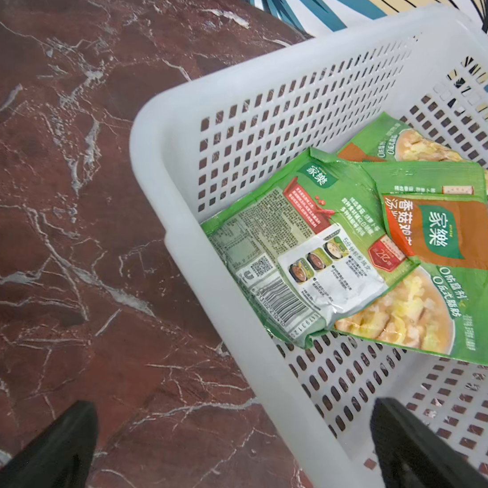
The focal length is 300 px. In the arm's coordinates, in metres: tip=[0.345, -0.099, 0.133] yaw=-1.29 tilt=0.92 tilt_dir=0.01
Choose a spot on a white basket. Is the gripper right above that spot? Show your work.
White basket: pixel (159, 171)
Where the gripper would land: (176, 394)
Offset right in the picture ≈ -0.029 m
Offset up in the picture ≈ 0.090 m
Picture right, in the arm's axes = (cos(yaw), sin(yaw)) = (cos(-1.29), sin(-1.29)) = (0.277, -0.961)
Picture up, in the arm's axes = (-sin(yaw), cos(yaw)) = (0.961, 0.277)
Move = offset right · picture right + offset up · picture up = -0.029 · (0.277, -0.961) + 0.090 · (0.961, 0.277) = (0.078, 0.053) m
New position = tip + move = (0.345, -0.099) + (0.078, 0.053) = (0.423, -0.046) m
Distance to move = √(0.078² + 0.053²) = 0.094 m
Lined up (within 0.02 m)? 0.094 ≥ 0.02, so no
